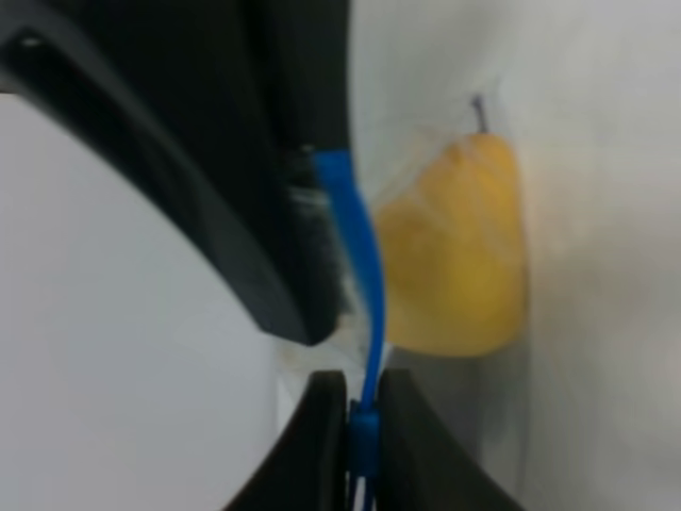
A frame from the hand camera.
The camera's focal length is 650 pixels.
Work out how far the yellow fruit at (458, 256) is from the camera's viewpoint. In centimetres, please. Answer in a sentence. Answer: The distance from the camera to the yellow fruit at (458, 256) is 23.2 centimetres.
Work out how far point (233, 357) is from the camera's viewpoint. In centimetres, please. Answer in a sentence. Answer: The distance from the camera to point (233, 357) is 55.6 centimetres.
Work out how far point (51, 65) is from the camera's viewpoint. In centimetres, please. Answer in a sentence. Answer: The distance from the camera to point (51, 65) is 11.1 centimetres.
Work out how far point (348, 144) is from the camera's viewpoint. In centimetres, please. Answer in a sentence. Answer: The distance from the camera to point (348, 144) is 11.8 centimetres.
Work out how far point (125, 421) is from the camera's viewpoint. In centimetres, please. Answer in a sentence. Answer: The distance from the camera to point (125, 421) is 54.7 centimetres.
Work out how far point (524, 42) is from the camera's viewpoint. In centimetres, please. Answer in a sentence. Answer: The distance from the camera to point (524, 42) is 25.9 centimetres.
